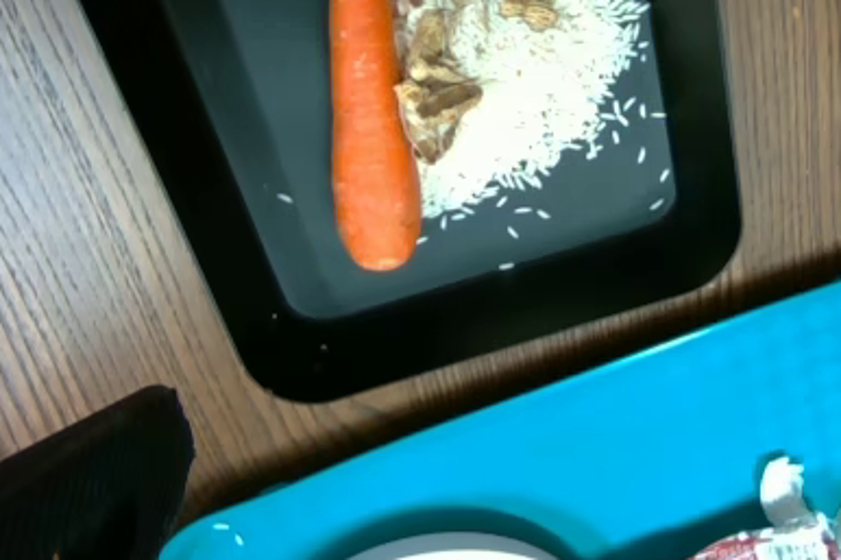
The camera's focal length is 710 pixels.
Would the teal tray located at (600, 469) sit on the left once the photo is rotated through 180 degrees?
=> Yes
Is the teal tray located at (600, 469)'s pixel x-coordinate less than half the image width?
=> No
